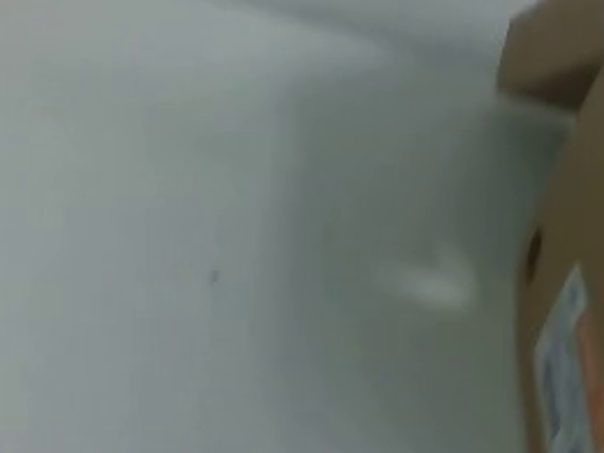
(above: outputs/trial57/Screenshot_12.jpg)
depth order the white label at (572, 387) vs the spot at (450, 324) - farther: spot at (450, 324)
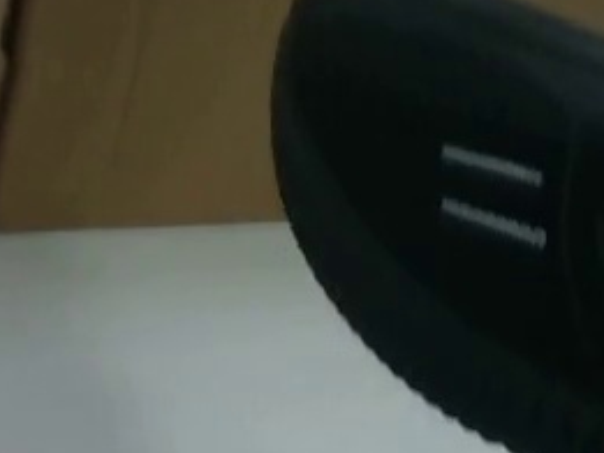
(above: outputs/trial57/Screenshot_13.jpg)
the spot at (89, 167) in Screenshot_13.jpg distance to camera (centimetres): 44.1
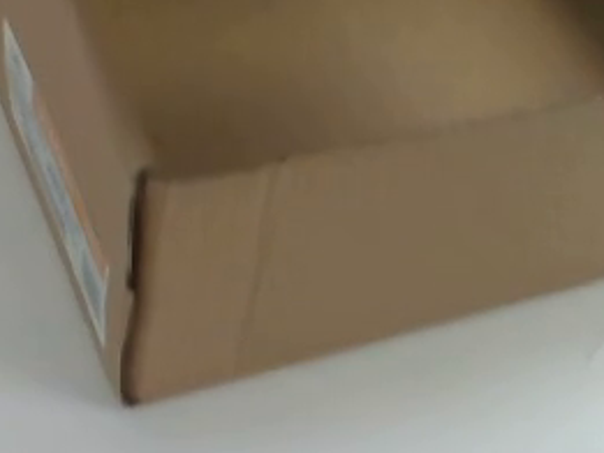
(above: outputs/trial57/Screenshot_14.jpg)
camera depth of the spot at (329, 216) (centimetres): 39.5
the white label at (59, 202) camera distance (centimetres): 45.9
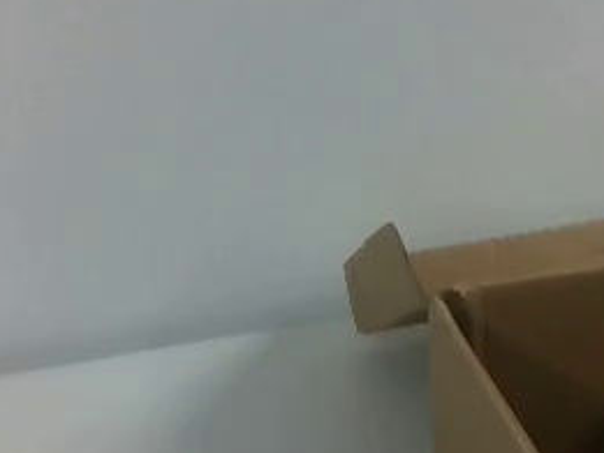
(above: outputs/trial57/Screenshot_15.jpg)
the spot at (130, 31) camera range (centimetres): 74.1
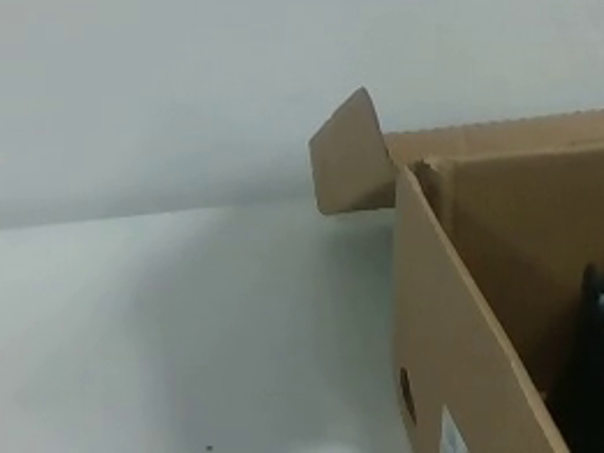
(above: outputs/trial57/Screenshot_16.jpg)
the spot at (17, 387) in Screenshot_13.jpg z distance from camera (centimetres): 40.9
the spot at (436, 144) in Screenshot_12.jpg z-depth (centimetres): 72.7
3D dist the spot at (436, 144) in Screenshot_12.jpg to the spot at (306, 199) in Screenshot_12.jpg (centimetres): 10.9
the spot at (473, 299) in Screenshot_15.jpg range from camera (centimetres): 59.3
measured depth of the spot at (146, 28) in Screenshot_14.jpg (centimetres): 55.4
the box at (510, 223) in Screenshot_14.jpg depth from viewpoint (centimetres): 44.1
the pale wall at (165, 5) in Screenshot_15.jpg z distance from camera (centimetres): 73.8
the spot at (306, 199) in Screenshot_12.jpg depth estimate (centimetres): 64.7
